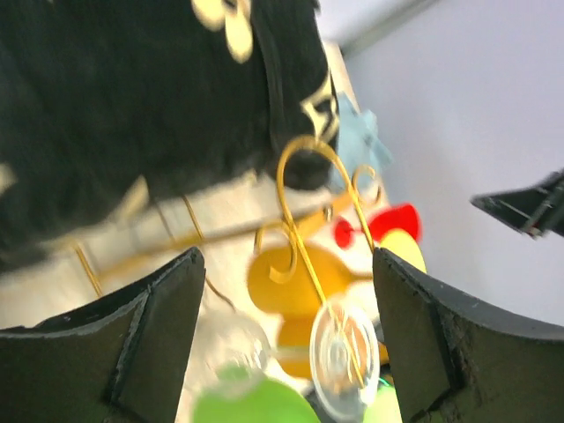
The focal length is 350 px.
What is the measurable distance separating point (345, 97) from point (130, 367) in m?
0.887

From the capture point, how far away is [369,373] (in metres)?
0.219

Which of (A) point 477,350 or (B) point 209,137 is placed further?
(B) point 209,137

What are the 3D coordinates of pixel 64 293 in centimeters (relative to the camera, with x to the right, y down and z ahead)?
(-26.3, 9.7, 40.4)

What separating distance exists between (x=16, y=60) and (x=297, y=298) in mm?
300

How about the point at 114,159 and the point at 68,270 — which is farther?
the point at 68,270

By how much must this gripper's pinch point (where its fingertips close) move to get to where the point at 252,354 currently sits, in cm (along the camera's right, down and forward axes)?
(-2.6, 8.8, 10.8)

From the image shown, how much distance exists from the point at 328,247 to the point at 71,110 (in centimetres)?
57.0

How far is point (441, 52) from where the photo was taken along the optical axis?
84.3 centimetres

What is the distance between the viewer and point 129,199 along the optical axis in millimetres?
341

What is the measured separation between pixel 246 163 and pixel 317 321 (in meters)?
0.326

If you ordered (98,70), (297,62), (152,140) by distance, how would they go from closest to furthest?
1. (98,70)
2. (152,140)
3. (297,62)

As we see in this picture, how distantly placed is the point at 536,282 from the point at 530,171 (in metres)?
0.272

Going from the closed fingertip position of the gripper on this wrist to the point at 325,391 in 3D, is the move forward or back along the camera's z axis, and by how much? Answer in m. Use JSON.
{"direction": "forward", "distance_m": 0.037}

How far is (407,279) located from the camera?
10.5 centimetres

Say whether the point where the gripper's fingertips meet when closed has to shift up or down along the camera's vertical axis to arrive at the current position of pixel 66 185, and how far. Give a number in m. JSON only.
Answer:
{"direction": "up", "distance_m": 0.041}

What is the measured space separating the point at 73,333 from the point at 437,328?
0.078 meters

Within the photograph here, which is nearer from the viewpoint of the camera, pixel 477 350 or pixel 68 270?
pixel 477 350

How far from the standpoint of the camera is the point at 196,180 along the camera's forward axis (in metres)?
0.422

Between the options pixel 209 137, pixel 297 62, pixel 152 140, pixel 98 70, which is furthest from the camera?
pixel 297 62

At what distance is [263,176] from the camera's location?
661 millimetres

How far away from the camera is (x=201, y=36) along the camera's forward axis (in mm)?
353

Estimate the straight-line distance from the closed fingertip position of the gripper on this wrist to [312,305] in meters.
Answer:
0.203

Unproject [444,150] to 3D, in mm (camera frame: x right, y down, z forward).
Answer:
(413, -162, 894)

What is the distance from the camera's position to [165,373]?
10.2cm

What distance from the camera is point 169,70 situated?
32.8cm

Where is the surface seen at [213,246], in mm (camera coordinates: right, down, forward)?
(-117, 55, 556)
